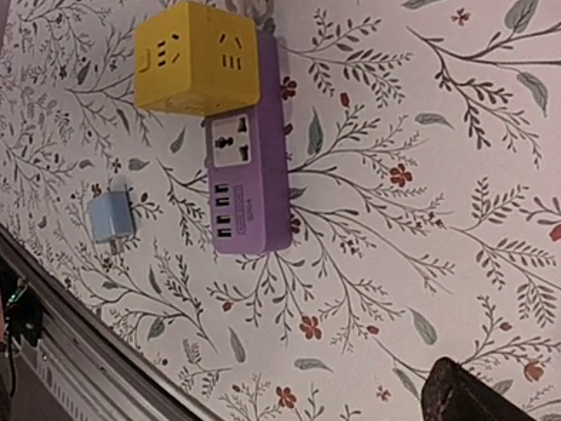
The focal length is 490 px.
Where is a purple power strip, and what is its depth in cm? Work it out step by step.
Pixel: (244, 141)
Endpoints: (207, 145), (284, 141)
Apparent span = √((284 - 207)² + (145 - 141)²) = 77 px
Real span ≈ 5.5 cm
Distance from the camera = focal length × real span / apparent span = 490 × 5.5 / 77 = 35.0 cm
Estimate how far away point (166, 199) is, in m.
0.428
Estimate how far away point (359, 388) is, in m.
0.288
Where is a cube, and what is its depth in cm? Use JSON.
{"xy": [197, 53], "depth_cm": 28.1}
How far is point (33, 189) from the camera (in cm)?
61.8
